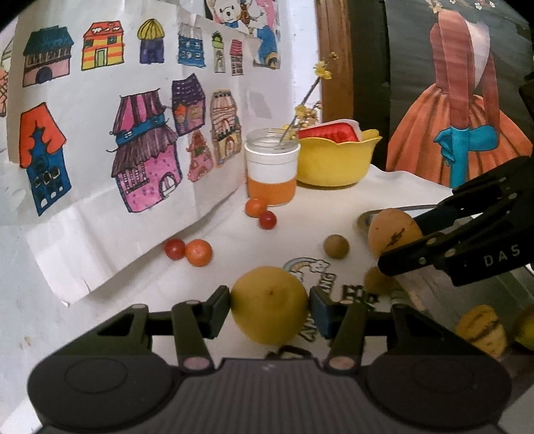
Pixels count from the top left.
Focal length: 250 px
Query: What's the minimum gripper opening that fits around the round yellow fruit at pixel [269, 299]? [cm]
Result: 4.8 centimetres.
Query: Range to the round yellow fruit at pixel [269, 299]? [cm]
Result: 14.1 centimetres.
Query: Length of the straight line joining the yellow bowl at pixel [327, 163] and the round yellow fruit at pixel [269, 299]? [cm]
Result: 31.3 centimetres.
